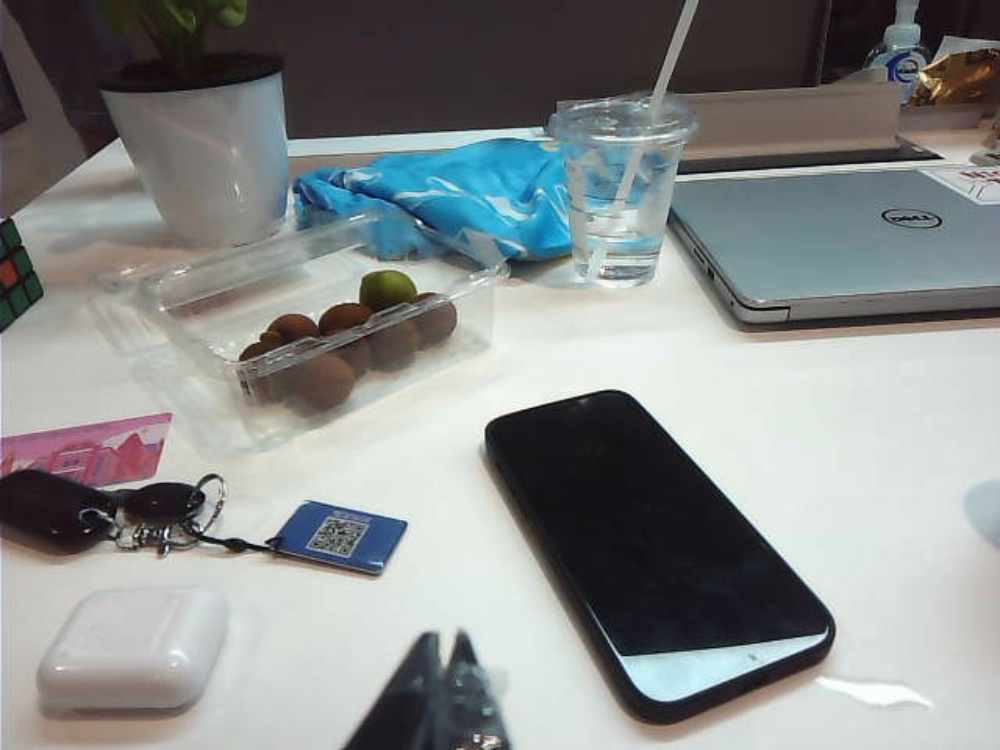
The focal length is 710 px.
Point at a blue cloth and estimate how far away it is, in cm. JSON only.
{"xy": [452, 197], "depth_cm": 54.0}
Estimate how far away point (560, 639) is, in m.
0.257
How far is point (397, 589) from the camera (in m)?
0.278
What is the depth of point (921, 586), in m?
0.273
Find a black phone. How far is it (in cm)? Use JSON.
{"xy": [647, 539], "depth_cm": 28.3}
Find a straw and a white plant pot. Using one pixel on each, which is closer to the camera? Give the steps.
Straw: pixel (622, 189), depth ≈ 44.7 cm
White plant pot: pixel (207, 149), depth ≈ 51.6 cm
Depths: 44.7 < 51.6
Closer to the camera: straw
